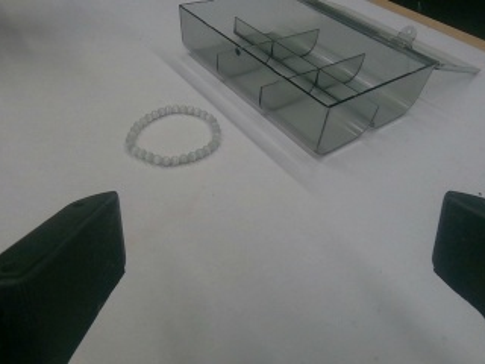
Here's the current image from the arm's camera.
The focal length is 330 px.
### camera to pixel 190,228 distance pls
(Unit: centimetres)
18.1

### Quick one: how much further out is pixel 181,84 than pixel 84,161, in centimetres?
7.4

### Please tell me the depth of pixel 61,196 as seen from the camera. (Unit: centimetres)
18.9

